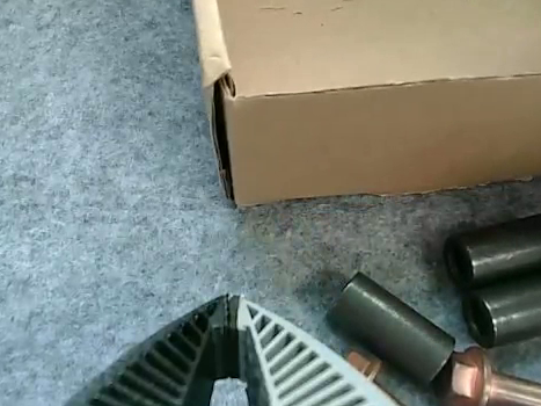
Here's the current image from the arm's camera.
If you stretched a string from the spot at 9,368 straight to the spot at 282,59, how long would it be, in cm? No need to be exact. Roughly 14 cm in a straight line.
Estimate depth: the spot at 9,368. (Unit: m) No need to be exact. Maybe 0.15 m.
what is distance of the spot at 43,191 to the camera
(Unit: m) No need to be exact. It's 0.18 m away.
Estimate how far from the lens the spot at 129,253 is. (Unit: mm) Maybe 170 mm.
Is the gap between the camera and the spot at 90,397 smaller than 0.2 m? yes
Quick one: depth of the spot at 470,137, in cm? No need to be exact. 15 cm or so.
